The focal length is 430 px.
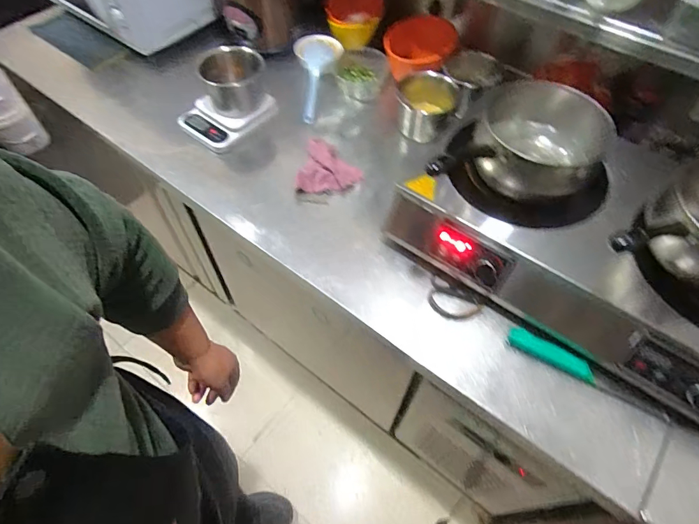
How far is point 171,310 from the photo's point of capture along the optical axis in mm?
507

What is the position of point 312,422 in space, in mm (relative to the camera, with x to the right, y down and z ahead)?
(-117, 512, 1372)

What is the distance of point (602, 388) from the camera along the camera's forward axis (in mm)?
669

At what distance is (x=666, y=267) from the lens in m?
0.642

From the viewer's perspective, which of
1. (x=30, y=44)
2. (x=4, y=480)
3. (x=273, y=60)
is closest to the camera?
(x=4, y=480)

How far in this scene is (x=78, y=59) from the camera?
1168mm

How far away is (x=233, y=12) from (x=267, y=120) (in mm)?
294

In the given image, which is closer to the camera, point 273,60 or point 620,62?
point 620,62

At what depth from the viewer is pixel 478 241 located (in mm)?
709

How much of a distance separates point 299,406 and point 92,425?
121.0 cm

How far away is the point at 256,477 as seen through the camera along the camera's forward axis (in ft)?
4.158

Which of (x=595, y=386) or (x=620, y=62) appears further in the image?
(x=620, y=62)

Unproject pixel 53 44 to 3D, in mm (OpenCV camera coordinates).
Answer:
(-797, -586, 1164)

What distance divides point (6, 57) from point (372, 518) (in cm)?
163.6

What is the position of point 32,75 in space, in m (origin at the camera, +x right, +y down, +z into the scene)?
(-0.865, -0.509, 1.177)

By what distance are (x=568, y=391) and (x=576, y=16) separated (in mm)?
619

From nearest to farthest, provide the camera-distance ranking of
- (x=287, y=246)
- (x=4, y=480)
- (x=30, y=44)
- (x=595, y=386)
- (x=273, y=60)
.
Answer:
(x=4, y=480) < (x=595, y=386) < (x=287, y=246) < (x=273, y=60) < (x=30, y=44)

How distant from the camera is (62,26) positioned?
1.163 meters

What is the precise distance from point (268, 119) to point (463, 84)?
439 mm

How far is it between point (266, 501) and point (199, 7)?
132.2cm

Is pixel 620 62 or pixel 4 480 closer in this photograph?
pixel 4 480

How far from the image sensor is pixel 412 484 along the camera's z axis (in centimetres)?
128.7

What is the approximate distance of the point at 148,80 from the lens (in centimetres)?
111.2
